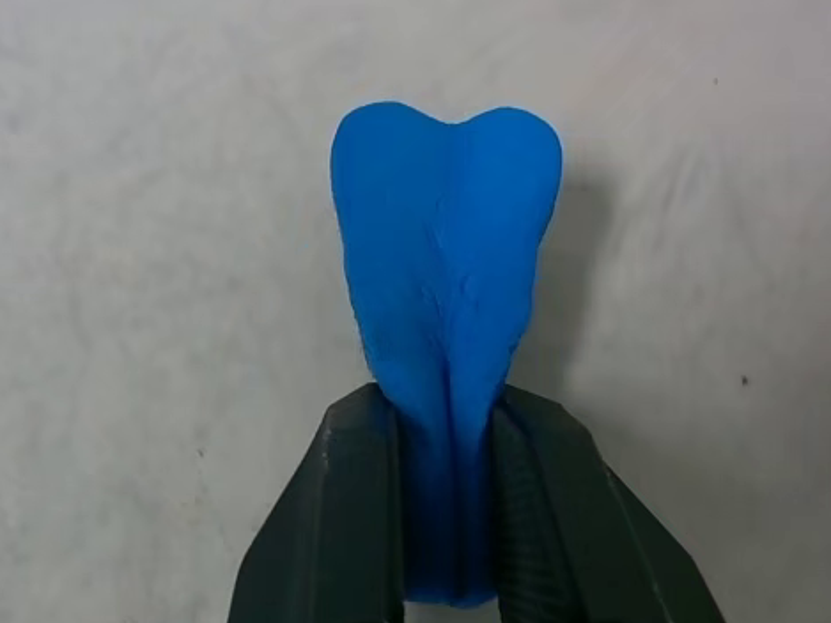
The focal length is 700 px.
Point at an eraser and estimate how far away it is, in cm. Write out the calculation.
Position in the image: (447, 262)
Edge pixels: (422, 600), (449, 123)
Span in the image = sqrt((449 - 422)^2 + (600 - 123)^2) = 478 px
True span: about 6.4 cm
Distance = focal length * true span / span in the image = 700 * 6.4 / 478 = 9.4 cm
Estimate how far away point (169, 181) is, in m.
0.13
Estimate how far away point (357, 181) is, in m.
0.10
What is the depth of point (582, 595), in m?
0.06
